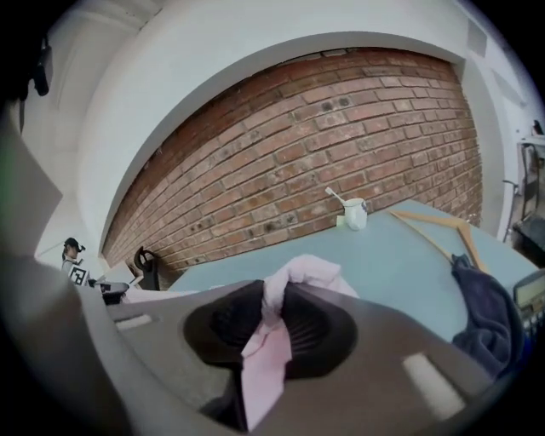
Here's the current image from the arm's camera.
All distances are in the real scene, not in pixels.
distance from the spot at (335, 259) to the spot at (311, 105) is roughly 53cm
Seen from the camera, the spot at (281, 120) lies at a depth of 40cm.
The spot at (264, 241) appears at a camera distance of 56cm.
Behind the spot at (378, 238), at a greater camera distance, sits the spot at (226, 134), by 14cm.
